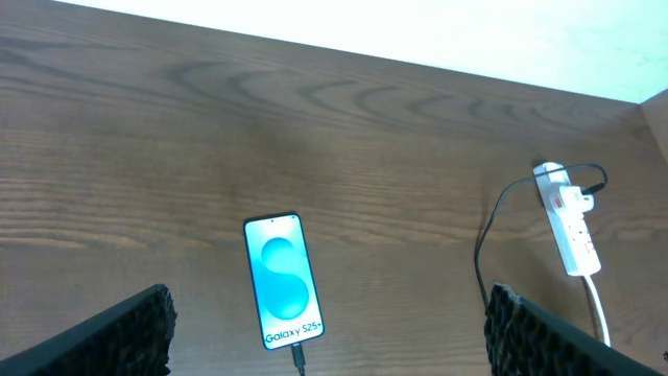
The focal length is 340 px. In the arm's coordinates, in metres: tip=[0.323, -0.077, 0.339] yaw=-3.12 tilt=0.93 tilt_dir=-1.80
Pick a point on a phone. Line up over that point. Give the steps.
Phone: pixel (284, 285)
Spot straight below the gripper: (240, 334)
Error right in the image ≈ 0.045 m
Error up in the image ≈ 0.058 m
Image right, in the arm's axes = (cos(yaw), sin(yaw)) = (cos(-3.12), sin(-3.12)) = (-1.000, -0.022)
Image up, in the arm's axes = (-sin(yaw), cos(yaw)) = (0.022, -1.000)
Move = error right × image right + error up × image up = 0.045 × (-1.000, -0.022) + 0.058 × (0.022, -1.000) = (-0.044, -0.059) m
Goal = tip + move = (0.323, -0.077) + (-0.044, -0.059) = (0.279, -0.136) m
Distance to move = √((-0.044)² + (-0.059)²) = 0.074 m
Already lined up (within 0.02 m)? 0.074 ≥ 0.02, so no
